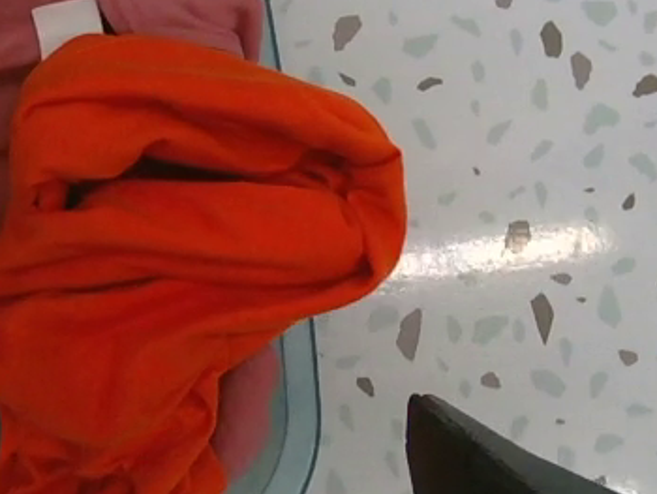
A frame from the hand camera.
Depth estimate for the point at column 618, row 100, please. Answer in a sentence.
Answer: The point at column 618, row 100 sits about 434 mm away.
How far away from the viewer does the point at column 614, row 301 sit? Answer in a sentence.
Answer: The camera is 420 mm from the point at column 614, row 301.
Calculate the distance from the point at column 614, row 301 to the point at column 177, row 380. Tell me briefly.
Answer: Just about 274 mm.
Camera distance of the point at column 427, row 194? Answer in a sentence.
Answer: It's about 407 mm away.
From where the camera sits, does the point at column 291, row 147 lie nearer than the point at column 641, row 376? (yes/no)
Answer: yes
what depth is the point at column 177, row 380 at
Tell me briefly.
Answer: Maybe 239 mm.
